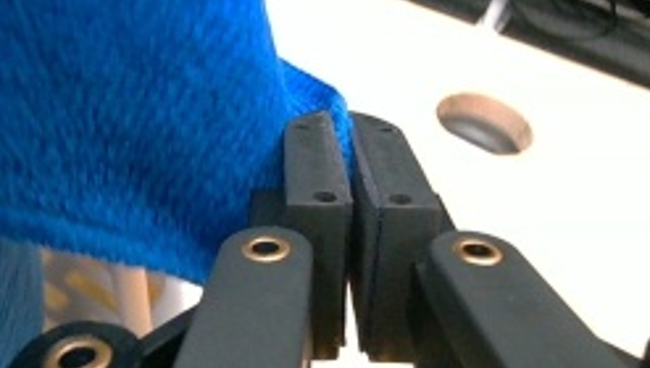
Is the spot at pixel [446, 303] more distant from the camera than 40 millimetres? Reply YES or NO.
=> YES.
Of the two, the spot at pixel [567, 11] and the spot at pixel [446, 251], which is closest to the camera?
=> spot at pixel [446, 251]
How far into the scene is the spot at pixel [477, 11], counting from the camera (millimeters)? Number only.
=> 1627
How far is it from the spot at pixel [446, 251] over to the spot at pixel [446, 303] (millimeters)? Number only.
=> 7
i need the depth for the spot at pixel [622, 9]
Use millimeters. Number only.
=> 1726
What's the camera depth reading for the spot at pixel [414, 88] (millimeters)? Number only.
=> 301
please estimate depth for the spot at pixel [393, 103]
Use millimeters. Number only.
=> 288
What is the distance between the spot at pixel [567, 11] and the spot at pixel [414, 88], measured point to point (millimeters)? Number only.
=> 1633
